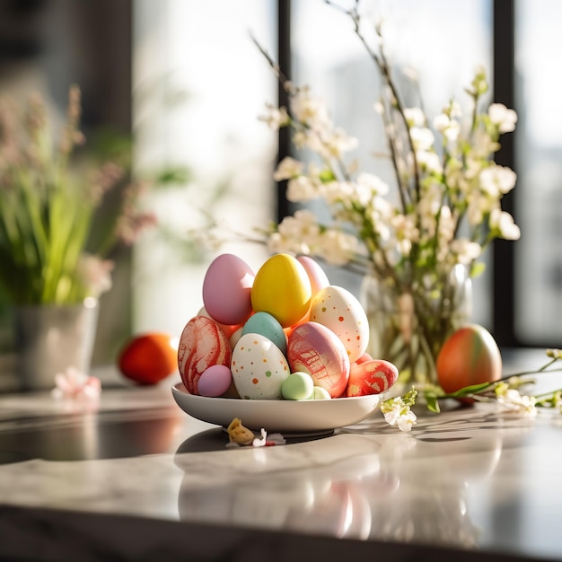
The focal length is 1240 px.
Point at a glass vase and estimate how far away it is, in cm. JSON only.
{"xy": [416, 320], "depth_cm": 121.9}
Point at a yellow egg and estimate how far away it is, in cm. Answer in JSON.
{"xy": [282, 289], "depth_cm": 101.2}
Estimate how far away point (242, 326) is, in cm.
104.2
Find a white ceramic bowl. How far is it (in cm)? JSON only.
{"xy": [277, 411], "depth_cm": 97.3}
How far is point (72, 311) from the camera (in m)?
1.404
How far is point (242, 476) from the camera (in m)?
0.894
